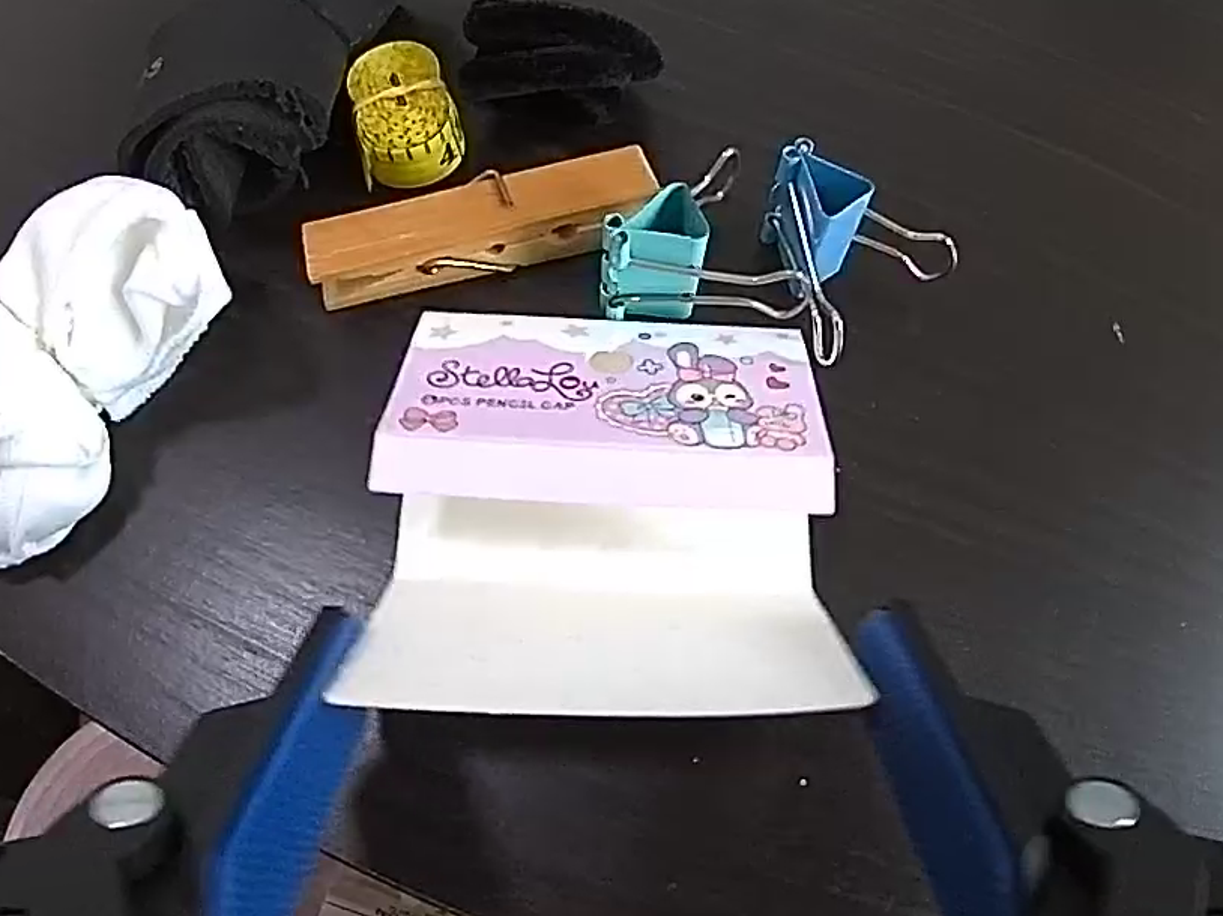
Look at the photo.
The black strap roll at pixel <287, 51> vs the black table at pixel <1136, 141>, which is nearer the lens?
the black strap roll
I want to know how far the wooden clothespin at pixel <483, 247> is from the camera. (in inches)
6.0 in
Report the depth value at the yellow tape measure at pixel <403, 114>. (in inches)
6.3 in
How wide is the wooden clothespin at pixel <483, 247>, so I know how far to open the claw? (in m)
0.017 m
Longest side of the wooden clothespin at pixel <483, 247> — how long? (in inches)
2.4 in
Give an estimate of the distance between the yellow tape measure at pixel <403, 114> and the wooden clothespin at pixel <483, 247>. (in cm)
3.1 cm
